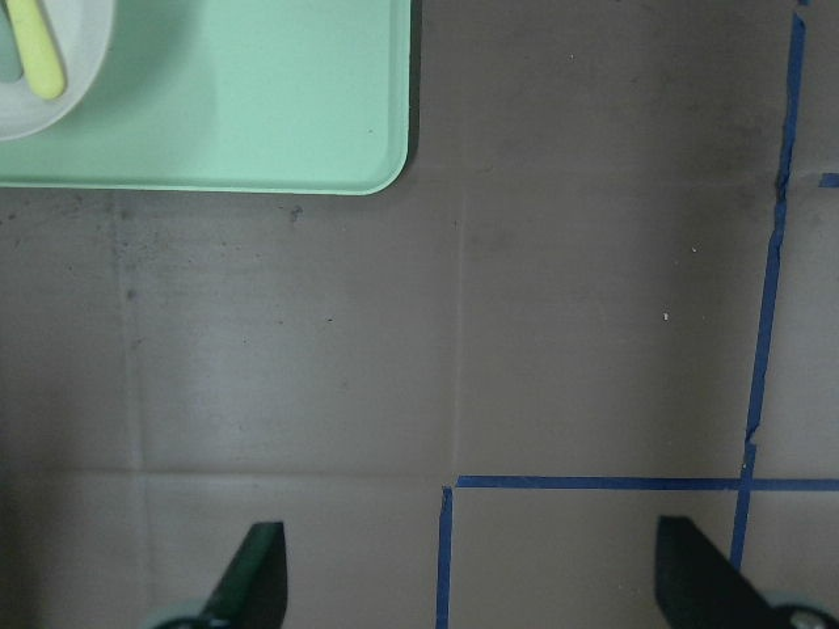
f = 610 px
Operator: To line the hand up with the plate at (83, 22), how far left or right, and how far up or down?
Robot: Left by 244 mm / up by 227 mm.
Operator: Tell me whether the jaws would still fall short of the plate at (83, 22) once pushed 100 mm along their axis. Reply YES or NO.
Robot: YES.
